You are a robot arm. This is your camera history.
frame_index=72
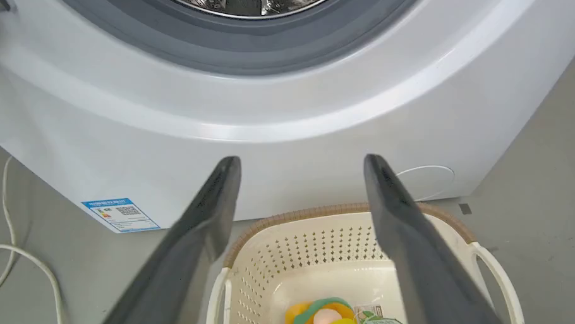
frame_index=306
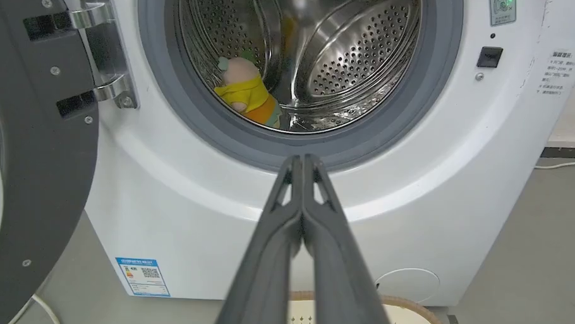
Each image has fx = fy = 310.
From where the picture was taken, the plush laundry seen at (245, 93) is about 553 millimeters away.
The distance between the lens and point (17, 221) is 301 millimeters.
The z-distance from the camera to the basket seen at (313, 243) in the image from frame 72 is 448 millimeters.
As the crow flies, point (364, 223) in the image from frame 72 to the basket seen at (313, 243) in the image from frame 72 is 81 millimeters.
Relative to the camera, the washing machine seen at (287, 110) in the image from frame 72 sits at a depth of 348 millimeters.
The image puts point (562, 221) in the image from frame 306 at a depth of 748 millimeters.
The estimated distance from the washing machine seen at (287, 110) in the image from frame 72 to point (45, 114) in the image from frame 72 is 243 millimeters.
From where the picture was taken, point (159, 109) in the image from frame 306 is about 387 millimeters away.
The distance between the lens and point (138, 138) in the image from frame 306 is 410 millimeters.
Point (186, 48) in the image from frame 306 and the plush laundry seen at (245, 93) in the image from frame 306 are 163 millimeters apart.
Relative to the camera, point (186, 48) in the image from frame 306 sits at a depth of 402 millimeters.
